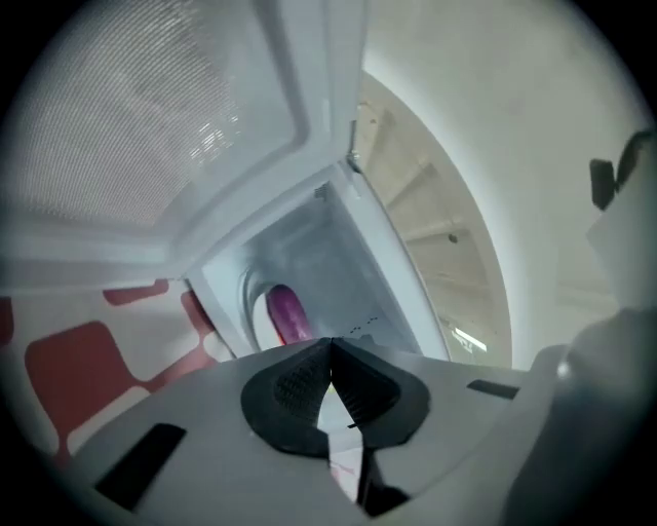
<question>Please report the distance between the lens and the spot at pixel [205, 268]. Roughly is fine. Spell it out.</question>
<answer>Sixteen centimetres.</answer>
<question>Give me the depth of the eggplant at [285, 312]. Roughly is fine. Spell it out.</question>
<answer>Twenty centimetres.</answer>
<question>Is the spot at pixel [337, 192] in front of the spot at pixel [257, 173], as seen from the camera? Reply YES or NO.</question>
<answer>NO.</answer>
